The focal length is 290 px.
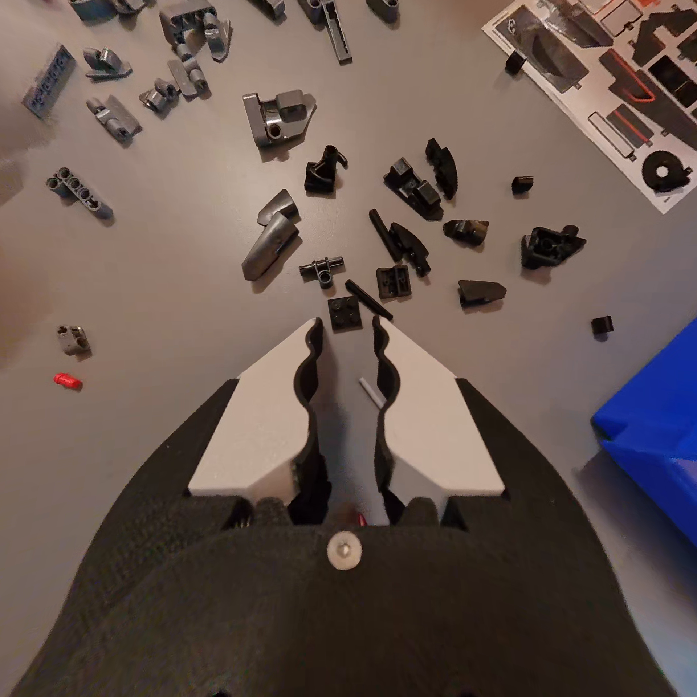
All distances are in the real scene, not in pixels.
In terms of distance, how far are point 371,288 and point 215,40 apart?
0.545ft

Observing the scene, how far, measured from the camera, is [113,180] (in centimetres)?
16.3

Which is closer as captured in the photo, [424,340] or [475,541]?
[475,541]

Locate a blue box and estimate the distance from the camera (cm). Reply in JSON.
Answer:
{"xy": [656, 433], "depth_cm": 11.1}

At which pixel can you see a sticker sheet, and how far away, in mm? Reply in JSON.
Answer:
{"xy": [618, 90], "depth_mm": 170}

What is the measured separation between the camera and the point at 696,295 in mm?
159

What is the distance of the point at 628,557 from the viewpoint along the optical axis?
0.147 metres

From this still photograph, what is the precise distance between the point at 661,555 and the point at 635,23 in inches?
11.77

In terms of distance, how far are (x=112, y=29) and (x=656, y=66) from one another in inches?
12.52

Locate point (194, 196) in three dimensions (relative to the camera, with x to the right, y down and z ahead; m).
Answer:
(-0.086, -0.084, 0.163)

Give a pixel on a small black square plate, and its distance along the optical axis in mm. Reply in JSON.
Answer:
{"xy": [344, 313], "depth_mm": 156}

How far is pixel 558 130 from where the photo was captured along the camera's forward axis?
0.168 meters

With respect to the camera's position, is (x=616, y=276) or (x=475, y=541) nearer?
(x=475, y=541)

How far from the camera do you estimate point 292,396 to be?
0.282 ft

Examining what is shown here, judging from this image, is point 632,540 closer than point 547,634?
No

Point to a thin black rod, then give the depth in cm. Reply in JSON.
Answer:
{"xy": [367, 300], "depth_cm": 15.4}

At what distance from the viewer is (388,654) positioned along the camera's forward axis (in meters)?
0.039

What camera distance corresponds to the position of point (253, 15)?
17.2 centimetres

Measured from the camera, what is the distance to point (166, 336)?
15.6 centimetres

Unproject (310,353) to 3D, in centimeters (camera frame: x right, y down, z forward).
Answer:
(-1.4, 0.2, 10.5)

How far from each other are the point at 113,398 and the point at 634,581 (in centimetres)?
28.1

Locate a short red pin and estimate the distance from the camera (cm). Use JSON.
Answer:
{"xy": [68, 380], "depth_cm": 14.9}
